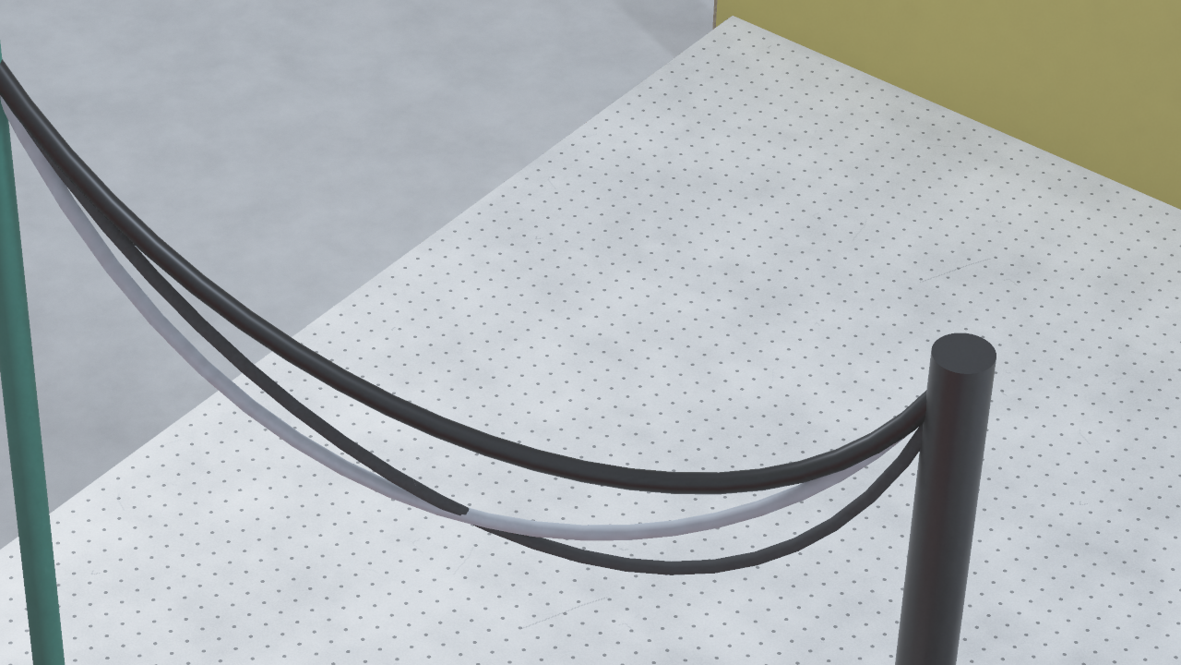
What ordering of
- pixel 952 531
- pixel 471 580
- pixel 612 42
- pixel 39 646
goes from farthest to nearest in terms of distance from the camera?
pixel 612 42 > pixel 471 580 > pixel 39 646 > pixel 952 531

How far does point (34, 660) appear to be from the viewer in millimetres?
1390

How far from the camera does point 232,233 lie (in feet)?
9.618

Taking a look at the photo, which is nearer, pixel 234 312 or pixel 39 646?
pixel 234 312

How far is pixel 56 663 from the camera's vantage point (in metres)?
1.390

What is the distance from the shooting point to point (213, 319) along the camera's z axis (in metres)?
2.836

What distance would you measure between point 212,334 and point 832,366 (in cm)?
56.0

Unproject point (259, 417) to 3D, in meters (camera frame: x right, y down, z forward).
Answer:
(-0.129, 0.033, 1.287)

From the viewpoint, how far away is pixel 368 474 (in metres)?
1.300

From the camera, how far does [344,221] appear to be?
295.0 centimetres

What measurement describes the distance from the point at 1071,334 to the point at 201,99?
4.823 ft

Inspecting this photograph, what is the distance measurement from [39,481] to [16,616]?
0.279 metres

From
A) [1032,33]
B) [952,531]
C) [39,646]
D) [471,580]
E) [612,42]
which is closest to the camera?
[952,531]

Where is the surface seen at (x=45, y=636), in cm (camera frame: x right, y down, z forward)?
(-22.8, 12.7, 137.8)

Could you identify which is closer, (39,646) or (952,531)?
(952,531)

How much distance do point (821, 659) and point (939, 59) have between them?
481mm

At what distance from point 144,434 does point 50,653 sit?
1338mm

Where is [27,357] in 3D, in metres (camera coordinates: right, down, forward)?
(-0.220, 0.010, 1.288)

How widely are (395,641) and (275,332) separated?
355 millimetres

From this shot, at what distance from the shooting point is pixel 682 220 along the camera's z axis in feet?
6.077

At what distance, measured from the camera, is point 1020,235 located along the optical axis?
72.78 inches

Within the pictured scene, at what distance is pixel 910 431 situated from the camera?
1237 mm

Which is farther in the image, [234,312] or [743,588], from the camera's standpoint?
[743,588]
